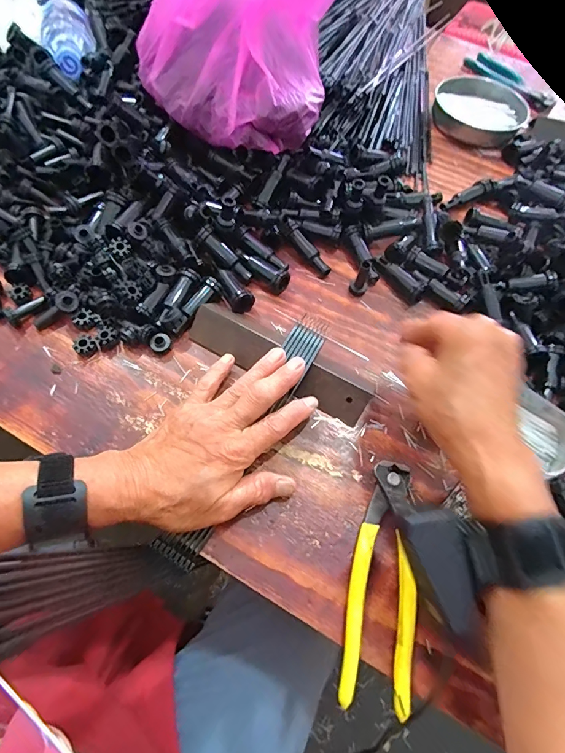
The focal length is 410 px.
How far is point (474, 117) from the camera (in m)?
0.569
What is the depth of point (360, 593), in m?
0.294
